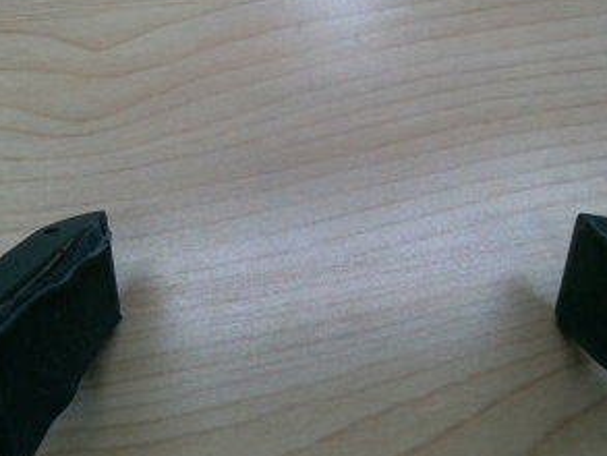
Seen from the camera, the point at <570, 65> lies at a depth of 13cm.
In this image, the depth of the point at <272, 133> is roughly 12cm.
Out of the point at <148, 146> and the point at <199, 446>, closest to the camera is the point at <199, 446>.
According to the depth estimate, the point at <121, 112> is 12cm from the camera.
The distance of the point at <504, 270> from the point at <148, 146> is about 9cm.
